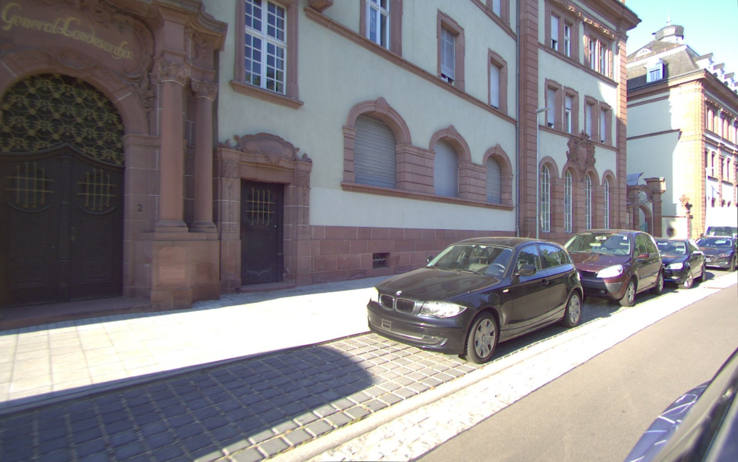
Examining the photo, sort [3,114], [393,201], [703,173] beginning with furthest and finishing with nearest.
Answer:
[703,173] > [393,201] > [3,114]

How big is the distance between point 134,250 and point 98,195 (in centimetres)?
114

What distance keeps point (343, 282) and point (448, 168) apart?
733 cm

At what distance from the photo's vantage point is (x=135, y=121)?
6.85m

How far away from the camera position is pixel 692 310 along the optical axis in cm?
750

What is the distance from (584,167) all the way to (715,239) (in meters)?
6.70

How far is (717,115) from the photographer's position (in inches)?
1434

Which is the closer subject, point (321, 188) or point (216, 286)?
point (216, 286)

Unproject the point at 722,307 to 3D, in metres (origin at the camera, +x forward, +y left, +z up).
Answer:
(7.87, -7.39, -1.59)

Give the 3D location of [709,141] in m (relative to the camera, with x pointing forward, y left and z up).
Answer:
(34.63, -31.38, 7.37)

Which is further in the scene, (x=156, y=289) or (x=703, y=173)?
(x=703, y=173)

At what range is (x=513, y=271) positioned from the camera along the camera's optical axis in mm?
5041

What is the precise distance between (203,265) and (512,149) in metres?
15.7

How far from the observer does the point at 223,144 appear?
792 cm

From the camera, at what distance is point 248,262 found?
8812mm

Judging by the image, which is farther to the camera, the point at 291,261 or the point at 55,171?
the point at 291,261

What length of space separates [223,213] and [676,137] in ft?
139

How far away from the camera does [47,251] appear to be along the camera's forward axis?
247 inches

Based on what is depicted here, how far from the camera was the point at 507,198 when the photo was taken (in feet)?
59.7

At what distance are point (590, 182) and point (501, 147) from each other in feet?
30.7

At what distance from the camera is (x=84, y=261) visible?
21.7 ft

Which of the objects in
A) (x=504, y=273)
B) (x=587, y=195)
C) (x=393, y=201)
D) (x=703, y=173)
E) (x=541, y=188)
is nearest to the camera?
(x=504, y=273)

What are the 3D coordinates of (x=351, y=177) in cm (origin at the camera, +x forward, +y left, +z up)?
(1063, 36, 131)
